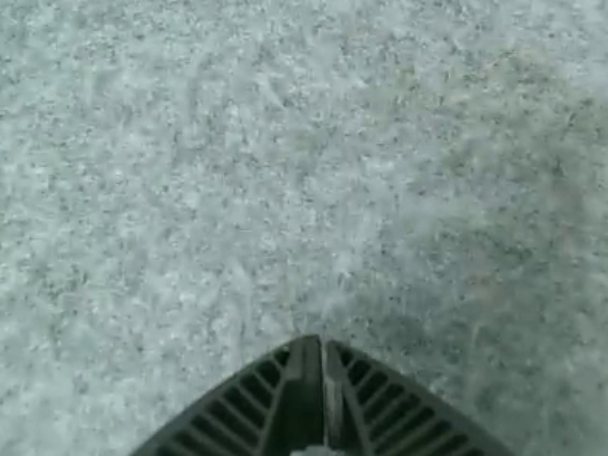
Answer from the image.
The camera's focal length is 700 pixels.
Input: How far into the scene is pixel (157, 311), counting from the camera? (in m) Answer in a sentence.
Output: The distance between the lens and pixel (157, 311) is 0.171 metres.
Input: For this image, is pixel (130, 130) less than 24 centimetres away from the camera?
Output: yes
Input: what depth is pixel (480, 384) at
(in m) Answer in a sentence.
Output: From where the picture was taken, pixel (480, 384) is about 0.161 metres away.
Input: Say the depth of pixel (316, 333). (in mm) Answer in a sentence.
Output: In camera coordinates, pixel (316, 333) has a depth of 167 millimetres.
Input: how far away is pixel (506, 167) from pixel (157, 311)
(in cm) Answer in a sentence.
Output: The distance separating pixel (157, 311) and pixel (506, 167) is roughly 9.6 centimetres.
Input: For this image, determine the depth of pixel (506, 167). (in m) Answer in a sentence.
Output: Measured from the camera, pixel (506, 167) is 0.181 metres away.
